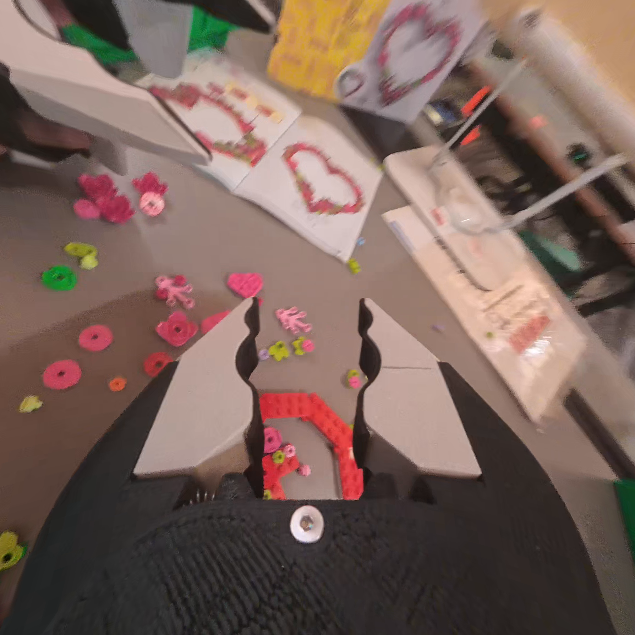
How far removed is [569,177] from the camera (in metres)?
1.197

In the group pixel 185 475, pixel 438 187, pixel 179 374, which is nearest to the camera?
pixel 185 475

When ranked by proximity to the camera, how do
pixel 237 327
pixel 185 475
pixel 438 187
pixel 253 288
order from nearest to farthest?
pixel 185 475
pixel 237 327
pixel 253 288
pixel 438 187

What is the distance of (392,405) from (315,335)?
162 millimetres

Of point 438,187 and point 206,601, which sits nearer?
point 206,601

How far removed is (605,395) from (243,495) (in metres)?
0.527

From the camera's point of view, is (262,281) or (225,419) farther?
(262,281)

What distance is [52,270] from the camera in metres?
0.170

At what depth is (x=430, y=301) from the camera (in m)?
0.318

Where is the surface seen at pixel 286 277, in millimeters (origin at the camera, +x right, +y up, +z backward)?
(-28, 34, -249)

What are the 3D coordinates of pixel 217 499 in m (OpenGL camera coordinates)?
(-0.022, -0.039, -0.059)

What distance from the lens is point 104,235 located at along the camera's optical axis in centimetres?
19.6

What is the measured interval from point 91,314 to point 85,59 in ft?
0.421

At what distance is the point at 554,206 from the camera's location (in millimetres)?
1321

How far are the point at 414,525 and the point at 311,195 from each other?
299mm

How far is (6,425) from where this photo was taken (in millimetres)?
137

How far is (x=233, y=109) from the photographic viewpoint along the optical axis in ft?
0.997

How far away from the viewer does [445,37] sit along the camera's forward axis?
14.57 inches

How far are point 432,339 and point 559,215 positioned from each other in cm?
147.1

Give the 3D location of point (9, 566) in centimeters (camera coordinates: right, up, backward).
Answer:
(-13.2, -10.7, -11.5)

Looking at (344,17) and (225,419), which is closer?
(225,419)

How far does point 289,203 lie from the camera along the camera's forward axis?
281 millimetres

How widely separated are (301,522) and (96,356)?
17.2 cm
